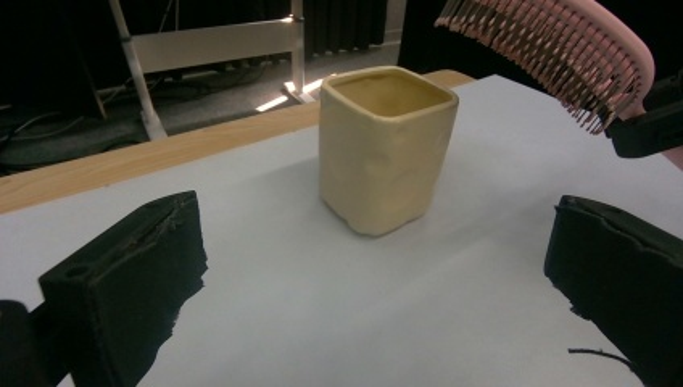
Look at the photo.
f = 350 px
Once the photo is flipped left to right, which side of the frame holds the pink hairbrush, right or left?
Answer: Left
Which half, bottom or top, does the pink hairbrush occupy after the frame is given a three-quarter turn anticlockwise?
Answer: Bottom
